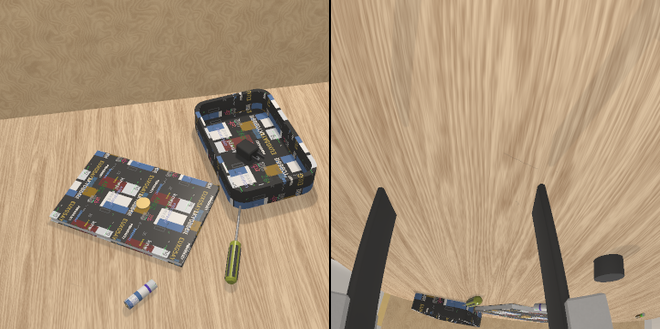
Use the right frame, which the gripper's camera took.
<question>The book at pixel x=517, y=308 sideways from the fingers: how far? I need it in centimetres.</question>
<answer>right by 7.5</answer>
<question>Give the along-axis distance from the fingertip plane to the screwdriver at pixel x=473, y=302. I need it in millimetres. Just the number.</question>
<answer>47</answer>
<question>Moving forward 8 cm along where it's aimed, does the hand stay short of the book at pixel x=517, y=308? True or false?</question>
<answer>False</answer>
